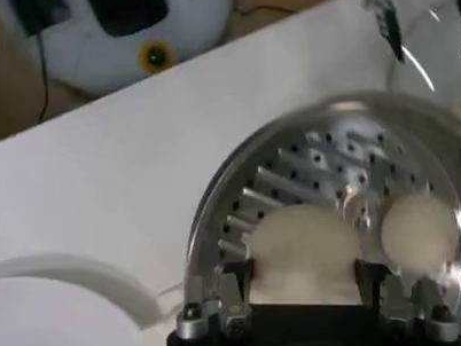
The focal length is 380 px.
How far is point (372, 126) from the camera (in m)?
0.37
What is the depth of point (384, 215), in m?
0.38
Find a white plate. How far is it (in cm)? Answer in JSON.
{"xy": [15, 332], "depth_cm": 42.2}
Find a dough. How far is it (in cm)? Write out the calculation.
Position in the image: (417, 226)
Opposite edges: (409, 196), (429, 271)
Span in pixels = √((429 - 409)² + (271 - 196)²) = 78 px
Actual span ≈ 7.2 cm
Depth = focal length × actual span / span in pixels = 380 × 7.2 / 78 = 35.1 cm
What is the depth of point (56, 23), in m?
0.91
